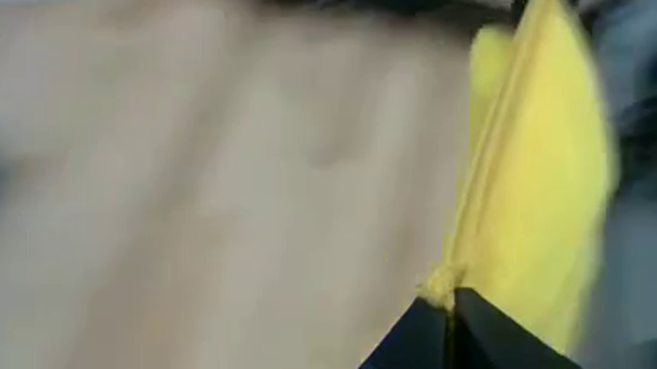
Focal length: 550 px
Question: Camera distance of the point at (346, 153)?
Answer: Looks like 55.0 cm.

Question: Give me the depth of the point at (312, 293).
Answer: Its depth is about 47.0 cm.

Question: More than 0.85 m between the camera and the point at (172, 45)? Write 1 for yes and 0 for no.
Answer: 0

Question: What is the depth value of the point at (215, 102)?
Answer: Approximately 57.4 cm.

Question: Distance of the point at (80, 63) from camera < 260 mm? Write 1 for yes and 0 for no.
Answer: 0

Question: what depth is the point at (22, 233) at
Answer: About 48.5 cm from the camera.

